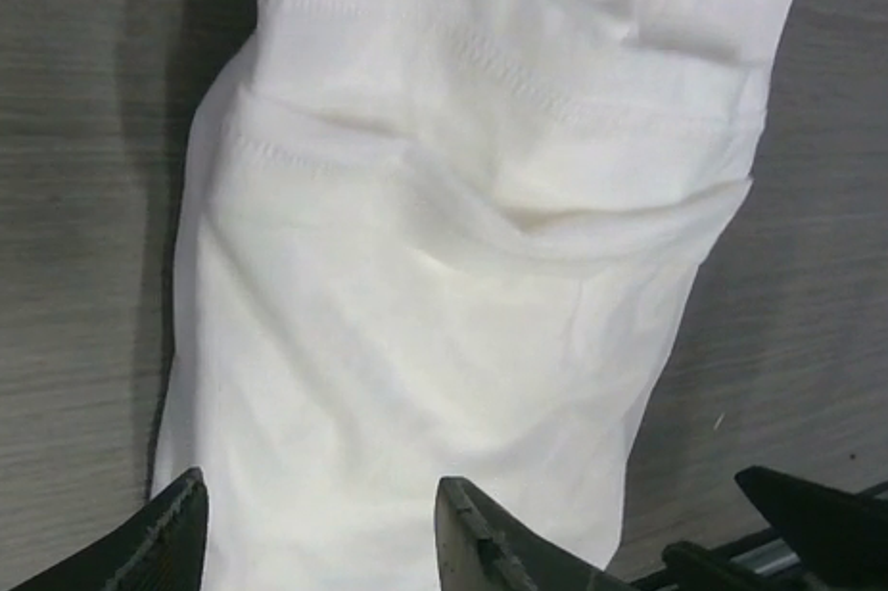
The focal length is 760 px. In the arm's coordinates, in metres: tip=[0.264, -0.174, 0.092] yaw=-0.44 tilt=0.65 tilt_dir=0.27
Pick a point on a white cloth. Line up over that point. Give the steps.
White cloth: at (470, 156)
Going straight down, the gripper lands at: (203, 363)
Error right in the picture ~ 0.074 m
Error up in the picture ~ 0.049 m
Picture right, in the arm's axes = (cos(yaw), sin(yaw)) = (cos(-0.44), sin(-0.44)) = (0.905, -0.426)
Picture up, in the arm's axes = (-sin(yaw), cos(yaw)) = (0.426, 0.905)
Move = error right * picture right + error up * picture up = 0.074 * (0.905, -0.426) + 0.049 * (0.426, 0.905) = (0.088, 0.013) m
Target = tip + move = (0.264, -0.174) + (0.088, 0.013) = (0.352, -0.161) m
Length of the move = sqrt(0.088**2 + 0.013**2) = 0.089 m
Already lined up (within 0.02 m)? 0.089 >= 0.02, so no
